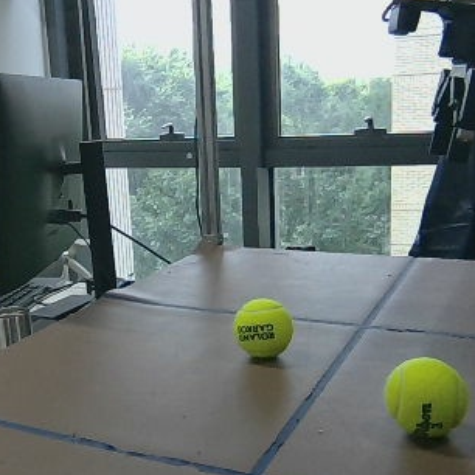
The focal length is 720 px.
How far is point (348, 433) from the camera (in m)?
0.644
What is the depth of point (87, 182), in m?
1.244
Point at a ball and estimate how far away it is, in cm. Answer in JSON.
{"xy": [426, 388], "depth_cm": 60.5}
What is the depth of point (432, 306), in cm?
98.5
